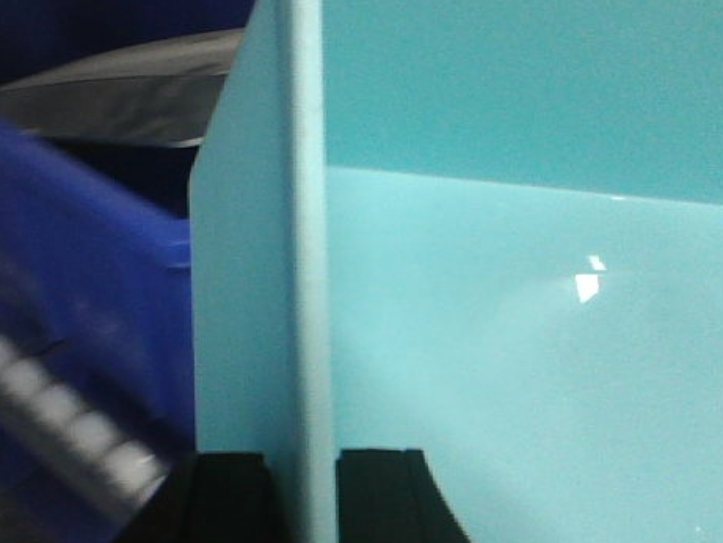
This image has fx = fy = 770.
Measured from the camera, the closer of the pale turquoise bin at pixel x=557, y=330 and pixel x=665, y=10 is pixel x=665, y=10.
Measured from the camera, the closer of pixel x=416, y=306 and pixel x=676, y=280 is pixel x=416, y=306.
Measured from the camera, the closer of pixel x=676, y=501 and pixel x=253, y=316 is pixel x=253, y=316.
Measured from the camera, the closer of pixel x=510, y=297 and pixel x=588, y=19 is pixel x=588, y=19.
